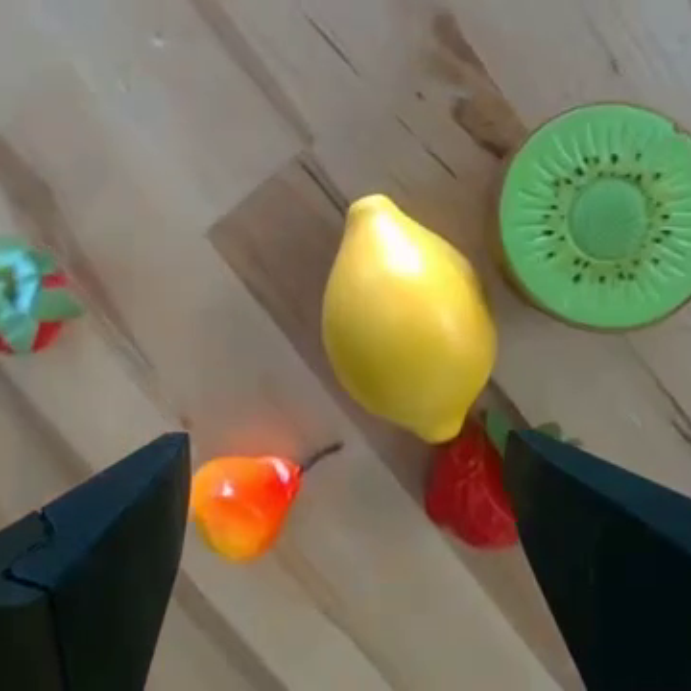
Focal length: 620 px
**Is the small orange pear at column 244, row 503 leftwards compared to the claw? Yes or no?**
yes

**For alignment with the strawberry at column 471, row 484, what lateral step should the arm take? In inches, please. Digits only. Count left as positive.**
-1.3

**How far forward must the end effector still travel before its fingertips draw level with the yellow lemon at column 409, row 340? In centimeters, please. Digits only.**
4.0

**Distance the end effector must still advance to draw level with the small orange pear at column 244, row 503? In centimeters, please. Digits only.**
6.1

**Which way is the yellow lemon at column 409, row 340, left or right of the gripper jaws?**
right

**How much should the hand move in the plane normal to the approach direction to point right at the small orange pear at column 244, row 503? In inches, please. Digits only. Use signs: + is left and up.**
1.1, -2.1

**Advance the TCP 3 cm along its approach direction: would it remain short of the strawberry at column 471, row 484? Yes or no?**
yes

